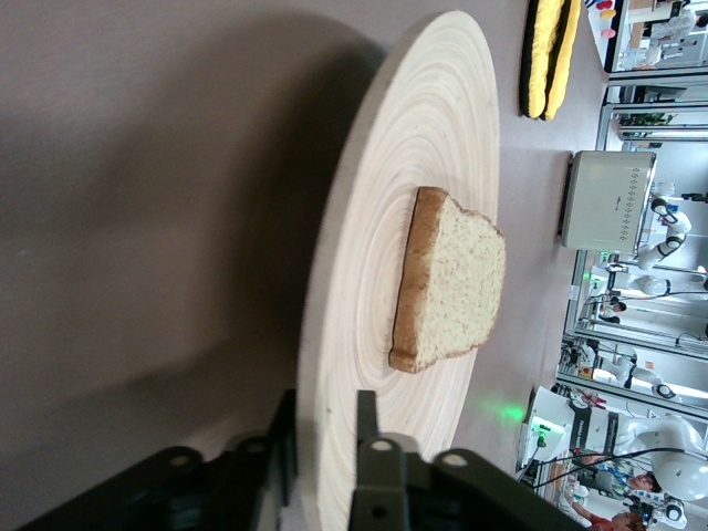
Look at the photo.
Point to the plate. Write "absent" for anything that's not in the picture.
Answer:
column 376, row 221
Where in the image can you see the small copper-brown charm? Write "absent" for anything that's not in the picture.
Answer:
absent
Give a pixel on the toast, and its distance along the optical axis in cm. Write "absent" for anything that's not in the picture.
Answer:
column 454, row 283, 29.0 centimeters
